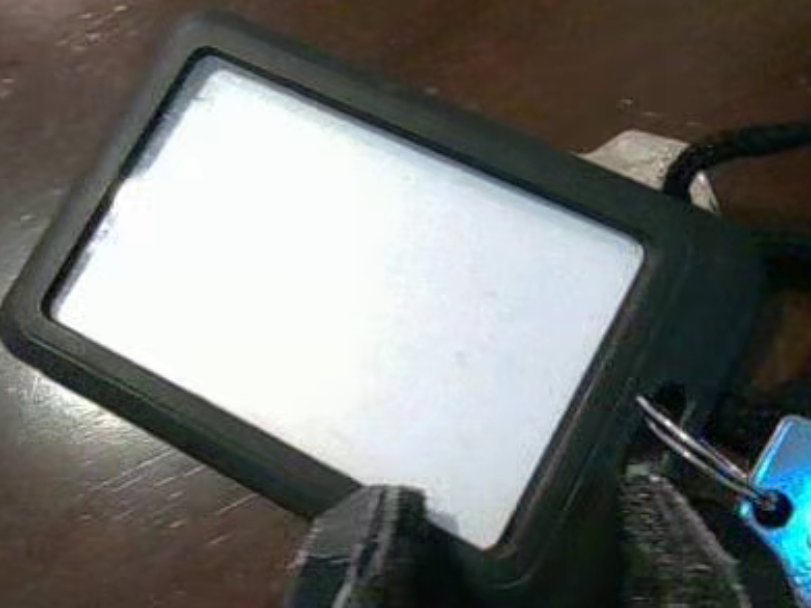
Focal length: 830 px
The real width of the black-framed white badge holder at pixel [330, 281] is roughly 0.063 m.
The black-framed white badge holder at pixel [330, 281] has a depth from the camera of 0.120 m.
